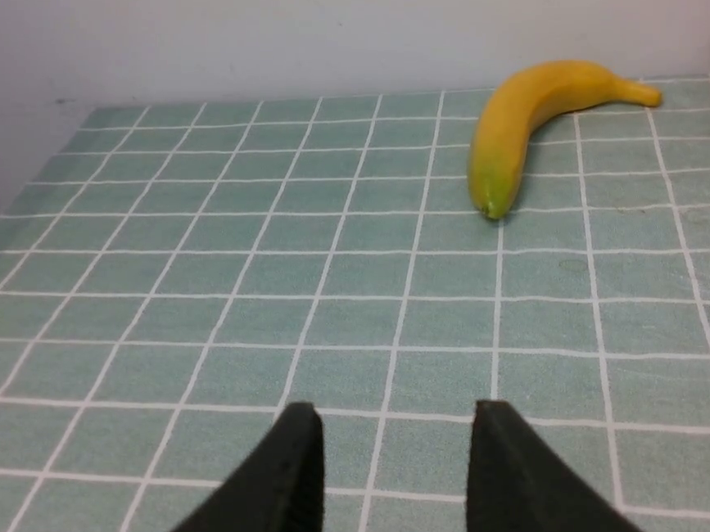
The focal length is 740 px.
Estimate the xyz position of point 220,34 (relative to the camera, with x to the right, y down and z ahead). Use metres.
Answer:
(-0.098, -0.169, 0.546)

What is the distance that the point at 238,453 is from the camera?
1.012 feet

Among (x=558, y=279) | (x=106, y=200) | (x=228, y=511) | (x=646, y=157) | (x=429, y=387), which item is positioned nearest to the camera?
(x=228, y=511)

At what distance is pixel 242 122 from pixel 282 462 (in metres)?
0.478

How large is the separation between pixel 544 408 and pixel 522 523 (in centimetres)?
23.0

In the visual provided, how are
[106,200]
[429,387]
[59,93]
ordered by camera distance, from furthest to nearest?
[59,93]
[106,200]
[429,387]

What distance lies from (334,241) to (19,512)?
20.4 cm

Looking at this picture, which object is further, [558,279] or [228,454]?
[558,279]

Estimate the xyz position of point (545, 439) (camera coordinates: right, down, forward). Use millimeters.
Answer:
(76, 69, 293)

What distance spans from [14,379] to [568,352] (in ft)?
0.859

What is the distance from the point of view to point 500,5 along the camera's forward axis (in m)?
0.503

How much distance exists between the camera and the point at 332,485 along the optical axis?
0.949 ft

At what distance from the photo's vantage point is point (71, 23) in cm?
55.6

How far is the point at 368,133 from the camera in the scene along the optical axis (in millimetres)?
512

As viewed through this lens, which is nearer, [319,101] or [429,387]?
[429,387]

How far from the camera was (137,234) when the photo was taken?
1.475 ft

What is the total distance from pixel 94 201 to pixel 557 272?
0.973 ft

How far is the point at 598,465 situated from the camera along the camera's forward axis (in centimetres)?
28.1

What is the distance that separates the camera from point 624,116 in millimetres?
484

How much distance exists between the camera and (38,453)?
323mm

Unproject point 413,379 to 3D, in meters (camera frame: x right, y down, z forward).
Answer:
(0.026, 0.051, 0.327)

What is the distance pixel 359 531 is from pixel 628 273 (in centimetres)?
18.9

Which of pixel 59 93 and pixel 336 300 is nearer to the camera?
pixel 336 300
